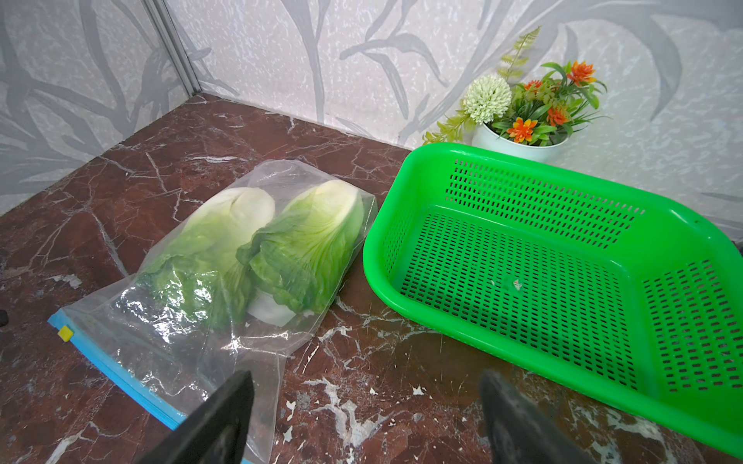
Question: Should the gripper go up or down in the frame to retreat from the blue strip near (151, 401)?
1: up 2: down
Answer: 1

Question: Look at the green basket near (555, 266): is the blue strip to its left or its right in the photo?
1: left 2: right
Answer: 1

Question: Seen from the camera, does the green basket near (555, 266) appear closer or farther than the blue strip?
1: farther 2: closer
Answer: 1

